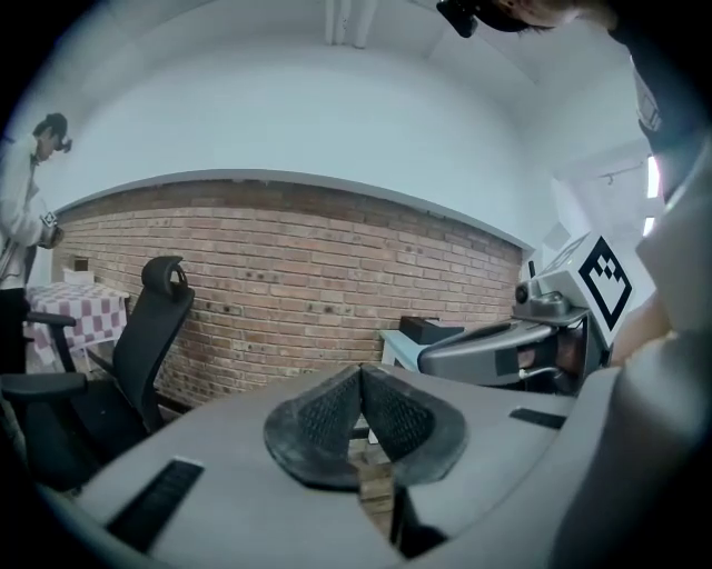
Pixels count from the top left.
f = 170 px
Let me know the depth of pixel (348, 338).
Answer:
It's roughly 32.4 inches from the lens.
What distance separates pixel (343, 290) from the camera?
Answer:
Somewhere near 31.9 inches.
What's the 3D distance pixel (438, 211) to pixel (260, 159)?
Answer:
Roughly 35.9 inches in a straight line.
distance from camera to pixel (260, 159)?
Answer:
The depth is 22.9 inches.
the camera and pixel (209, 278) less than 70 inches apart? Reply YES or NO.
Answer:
YES
